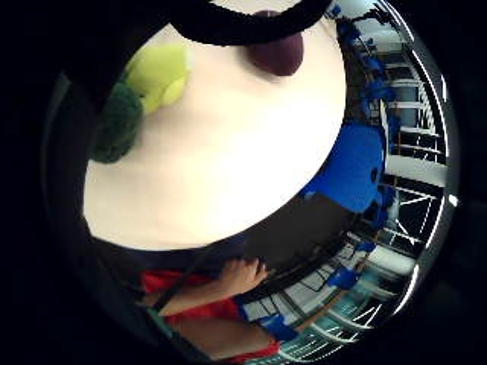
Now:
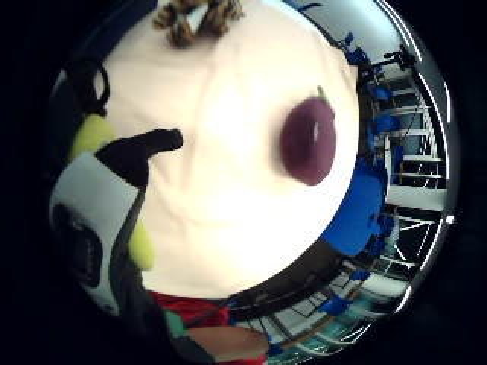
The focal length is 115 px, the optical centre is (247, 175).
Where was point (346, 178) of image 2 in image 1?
[336, 112]
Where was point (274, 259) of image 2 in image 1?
[262, 188]
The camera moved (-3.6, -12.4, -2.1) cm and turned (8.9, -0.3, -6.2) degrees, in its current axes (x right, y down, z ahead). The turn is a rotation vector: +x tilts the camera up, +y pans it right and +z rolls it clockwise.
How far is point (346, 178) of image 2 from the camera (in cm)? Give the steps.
In image 1: (336, 112)
Lens distortion: too large to triangulate
Depth ≈ 29.0 cm
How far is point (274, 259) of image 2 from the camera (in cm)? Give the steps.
In image 1: (262, 188)
Lens distortion: too large to triangulate
Depth ≈ 20.5 cm
